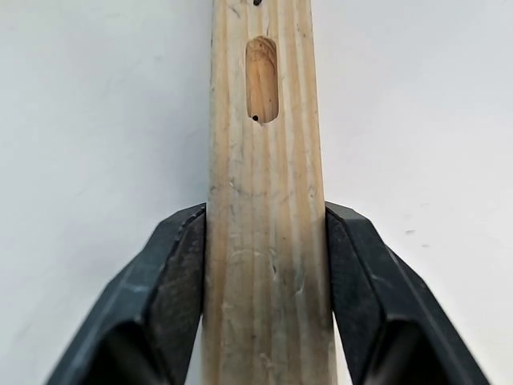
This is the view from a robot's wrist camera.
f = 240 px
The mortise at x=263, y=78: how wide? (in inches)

My estimate is 0.5 inches.

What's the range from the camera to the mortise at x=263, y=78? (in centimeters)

The camera is 9.5 centimeters from the mortise at x=263, y=78.

